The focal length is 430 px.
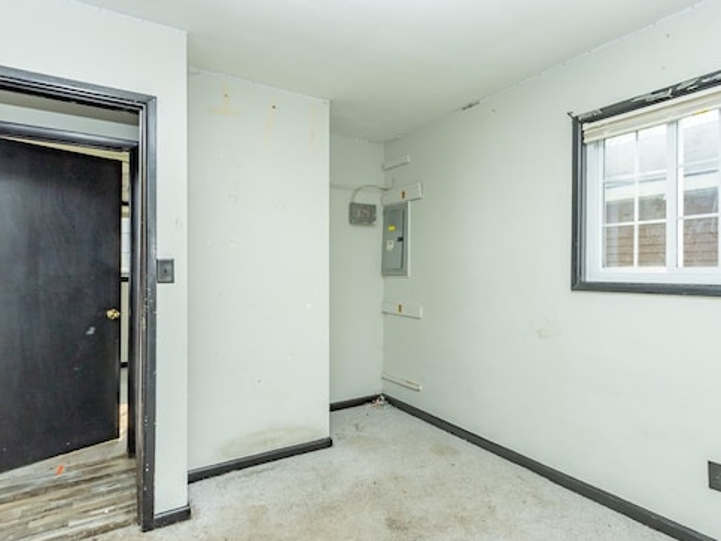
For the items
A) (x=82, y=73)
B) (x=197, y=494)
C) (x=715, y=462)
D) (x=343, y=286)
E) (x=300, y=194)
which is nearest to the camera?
(x=715, y=462)

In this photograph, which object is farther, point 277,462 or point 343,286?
point 343,286

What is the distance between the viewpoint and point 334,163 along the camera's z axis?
399 cm

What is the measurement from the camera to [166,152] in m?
2.30

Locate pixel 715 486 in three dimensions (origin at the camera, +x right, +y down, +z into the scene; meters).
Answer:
(1.60, 0.97, 1.81)

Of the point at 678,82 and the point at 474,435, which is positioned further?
the point at 474,435

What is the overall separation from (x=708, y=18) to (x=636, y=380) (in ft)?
5.75

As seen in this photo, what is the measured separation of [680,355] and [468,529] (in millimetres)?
1329

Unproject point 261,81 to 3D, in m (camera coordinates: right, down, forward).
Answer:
(-0.64, -1.25, 2.94)

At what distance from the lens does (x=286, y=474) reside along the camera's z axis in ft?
9.15

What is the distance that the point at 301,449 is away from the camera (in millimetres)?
3096

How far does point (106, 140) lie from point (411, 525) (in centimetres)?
305

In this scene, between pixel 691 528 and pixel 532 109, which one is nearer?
pixel 691 528

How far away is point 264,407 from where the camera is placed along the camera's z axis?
9.90ft

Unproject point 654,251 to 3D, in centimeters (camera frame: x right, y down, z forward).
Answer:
(154, -10, 213)

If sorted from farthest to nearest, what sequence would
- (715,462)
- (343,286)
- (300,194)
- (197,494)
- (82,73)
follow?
(343,286) > (300,194) > (197,494) > (82,73) > (715,462)

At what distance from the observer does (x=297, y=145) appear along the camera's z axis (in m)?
3.11

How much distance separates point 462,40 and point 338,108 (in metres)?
1.29

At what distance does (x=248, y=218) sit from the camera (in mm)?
2954

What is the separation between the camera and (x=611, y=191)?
2.34 m

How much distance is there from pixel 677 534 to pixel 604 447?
0.47m

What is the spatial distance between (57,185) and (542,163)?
3203mm

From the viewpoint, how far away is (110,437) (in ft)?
11.2
